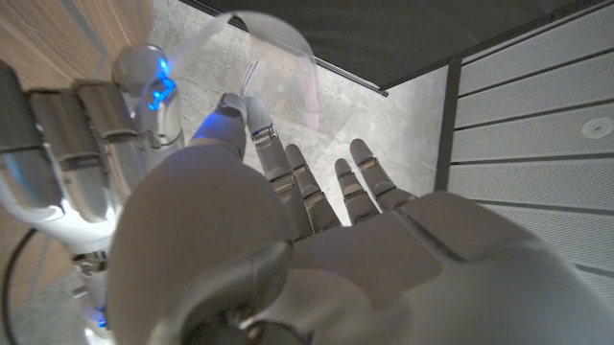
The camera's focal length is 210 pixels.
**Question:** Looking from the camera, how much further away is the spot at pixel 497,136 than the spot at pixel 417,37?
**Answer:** My estimate is 466 mm.

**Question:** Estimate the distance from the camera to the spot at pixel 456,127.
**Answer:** I'd estimate 1264 mm.

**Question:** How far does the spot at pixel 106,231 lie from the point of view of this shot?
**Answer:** Its depth is about 175 mm.

